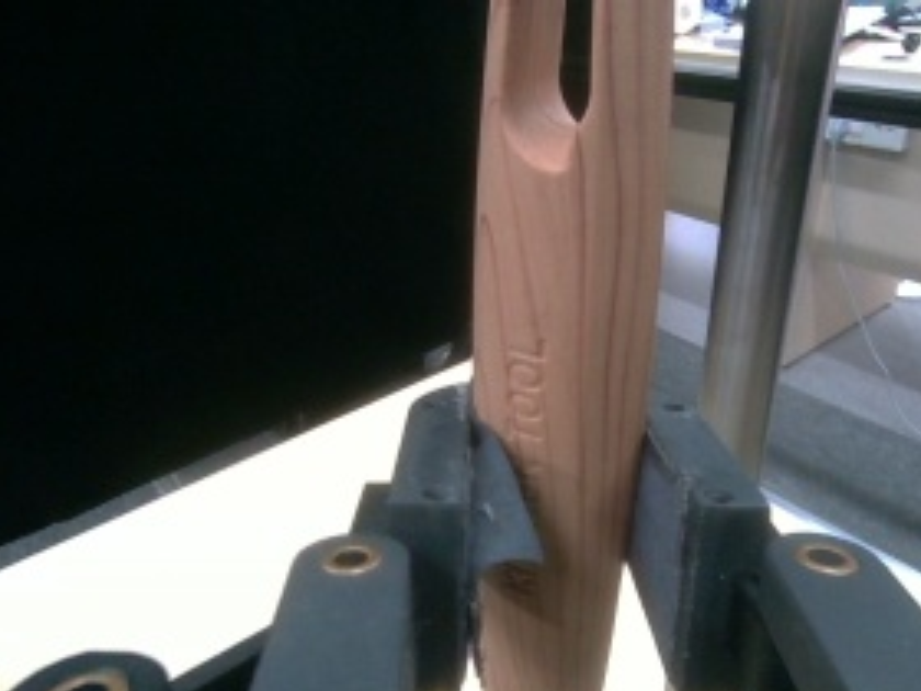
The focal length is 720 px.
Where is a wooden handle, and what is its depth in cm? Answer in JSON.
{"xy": [570, 205], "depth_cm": 8.0}
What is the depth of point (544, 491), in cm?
9.3
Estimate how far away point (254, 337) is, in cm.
71.2
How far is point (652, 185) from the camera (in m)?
0.080
